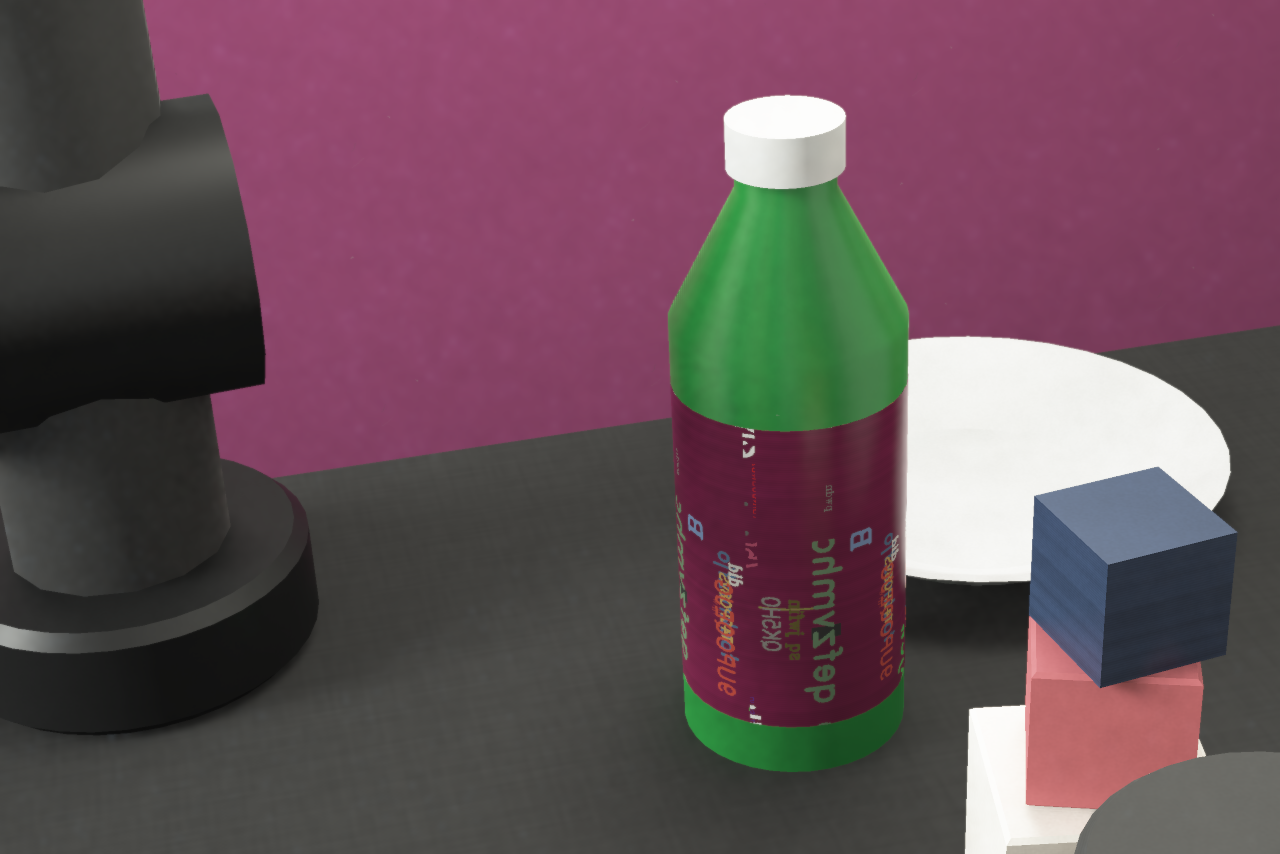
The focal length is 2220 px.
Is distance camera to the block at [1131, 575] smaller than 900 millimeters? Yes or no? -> yes
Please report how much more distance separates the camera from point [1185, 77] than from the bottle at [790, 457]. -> about 455 millimeters
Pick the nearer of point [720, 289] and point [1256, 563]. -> point [720, 289]
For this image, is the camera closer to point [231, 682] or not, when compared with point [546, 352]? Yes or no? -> yes
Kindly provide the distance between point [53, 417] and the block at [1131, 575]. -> about 319 millimeters
